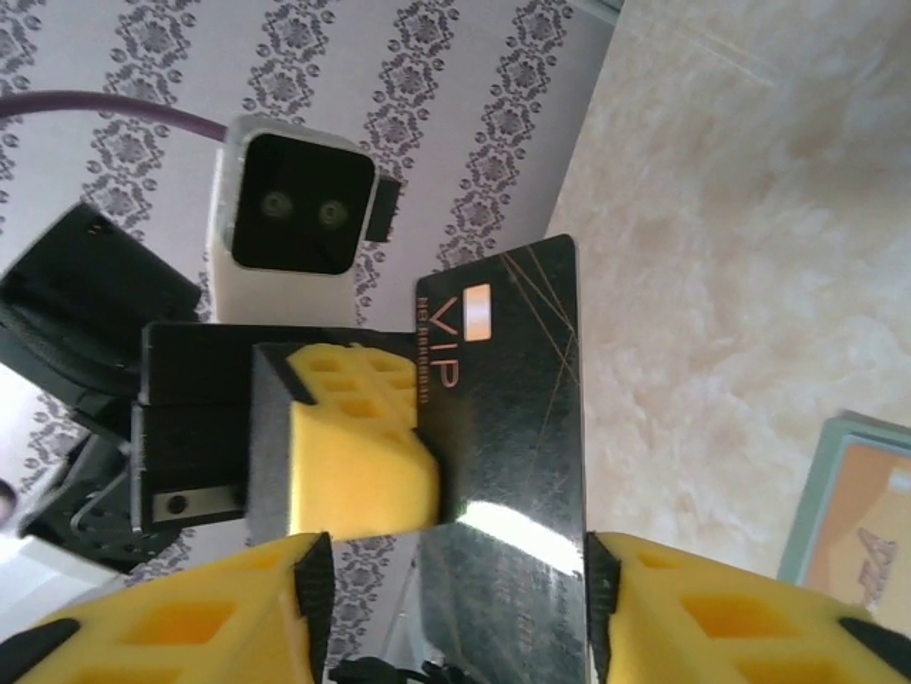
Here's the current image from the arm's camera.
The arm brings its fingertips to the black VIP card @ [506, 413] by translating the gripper 0.4 in right, 0.5 in up and 0.9 in forward.
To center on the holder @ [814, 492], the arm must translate right.
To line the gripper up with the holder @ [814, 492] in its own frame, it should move 6.8 in right and 4.2 in down.
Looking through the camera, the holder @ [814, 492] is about 10.6 in away.
